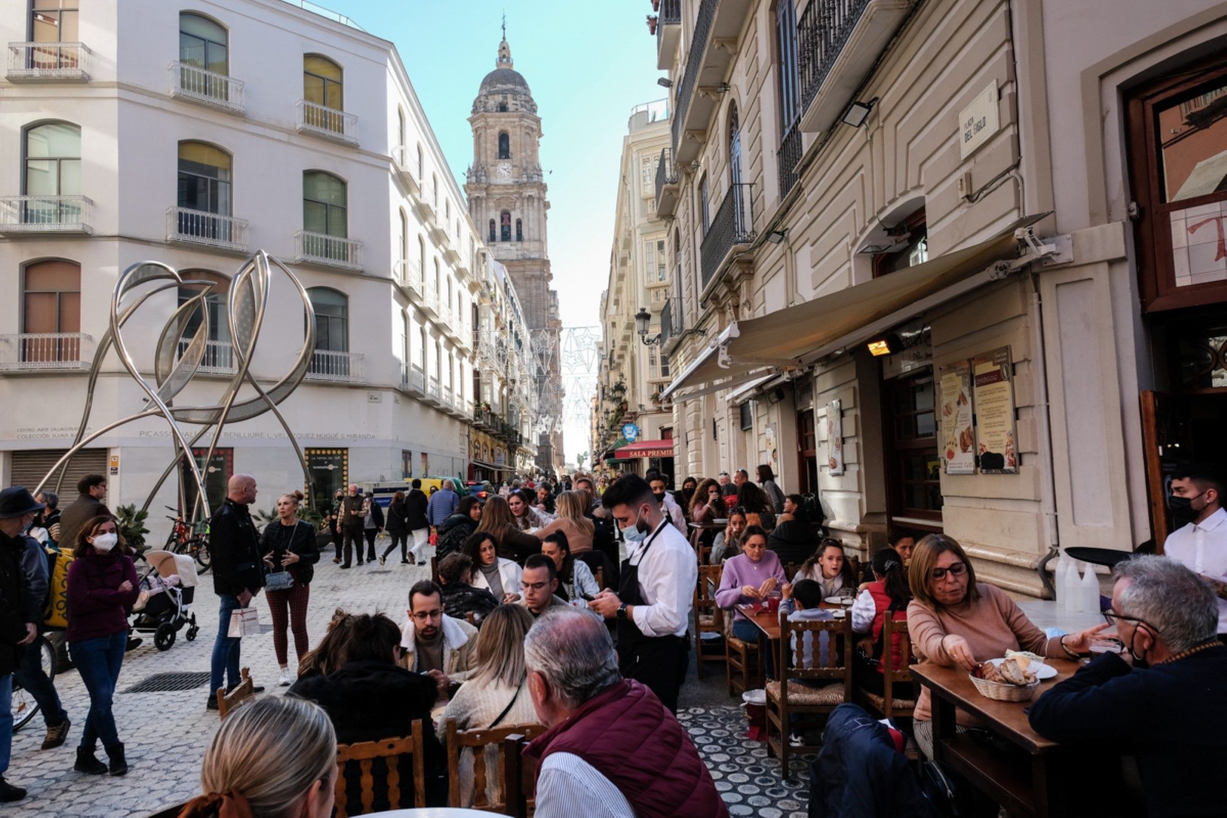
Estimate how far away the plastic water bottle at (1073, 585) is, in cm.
441.8
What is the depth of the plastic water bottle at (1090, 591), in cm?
437.1
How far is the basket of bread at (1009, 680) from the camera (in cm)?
302.9
